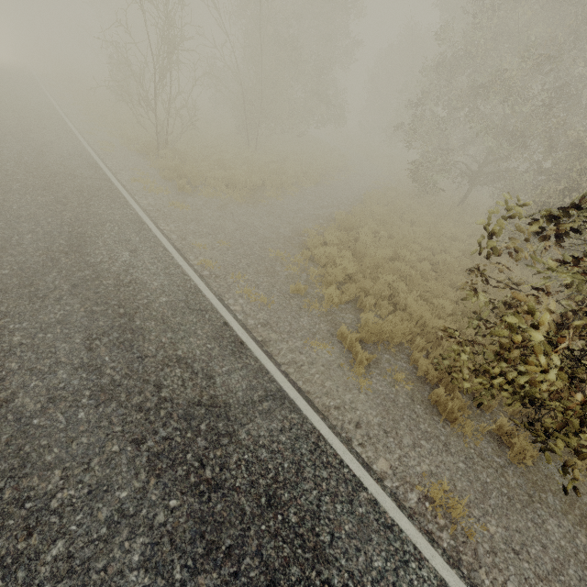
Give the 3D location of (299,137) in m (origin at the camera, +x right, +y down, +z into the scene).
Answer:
(0.48, -12.51, 23.48)

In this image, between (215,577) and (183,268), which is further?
(183,268)

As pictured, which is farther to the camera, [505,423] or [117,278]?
[117,278]

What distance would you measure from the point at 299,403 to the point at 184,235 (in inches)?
240

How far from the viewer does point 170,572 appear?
109 inches

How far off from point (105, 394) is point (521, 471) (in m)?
6.46

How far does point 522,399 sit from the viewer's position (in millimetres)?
3621

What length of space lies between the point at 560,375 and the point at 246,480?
11.0 ft

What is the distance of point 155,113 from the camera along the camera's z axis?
43.1 ft

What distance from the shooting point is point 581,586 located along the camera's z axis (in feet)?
11.9

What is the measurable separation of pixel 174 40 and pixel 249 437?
1500cm

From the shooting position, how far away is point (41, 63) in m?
32.0

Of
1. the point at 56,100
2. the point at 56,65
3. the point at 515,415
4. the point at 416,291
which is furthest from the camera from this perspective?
the point at 56,65

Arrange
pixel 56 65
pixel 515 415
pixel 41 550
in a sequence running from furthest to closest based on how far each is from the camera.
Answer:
pixel 56 65
pixel 515 415
pixel 41 550

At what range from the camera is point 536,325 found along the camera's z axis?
2273mm

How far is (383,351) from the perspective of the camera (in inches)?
250

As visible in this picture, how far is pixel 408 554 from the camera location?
3.37 metres

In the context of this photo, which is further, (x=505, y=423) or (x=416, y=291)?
(x=416, y=291)

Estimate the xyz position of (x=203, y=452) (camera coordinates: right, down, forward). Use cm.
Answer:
(-114, 201, 370)

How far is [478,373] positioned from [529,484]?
1965 mm

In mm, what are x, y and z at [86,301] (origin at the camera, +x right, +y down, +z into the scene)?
(-3733, 141, 5297)

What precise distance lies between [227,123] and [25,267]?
23.1m

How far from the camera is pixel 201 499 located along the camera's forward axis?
3297 millimetres
